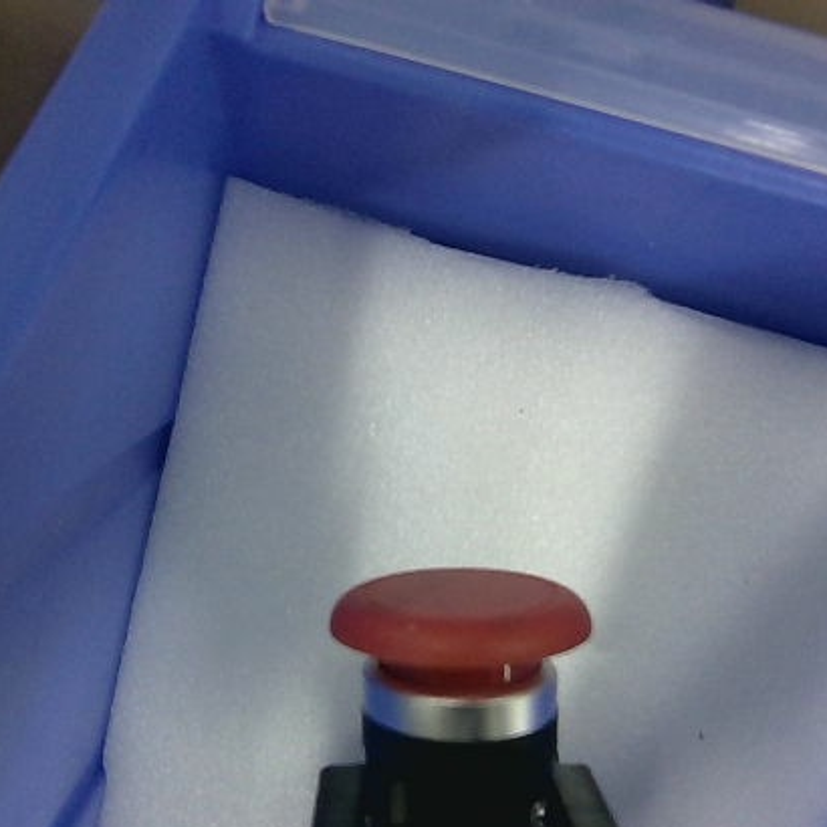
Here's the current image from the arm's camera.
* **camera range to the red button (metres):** 0.140
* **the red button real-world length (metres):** 0.041
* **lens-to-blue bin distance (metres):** 0.157
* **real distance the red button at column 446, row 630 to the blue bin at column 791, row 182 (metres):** 0.095
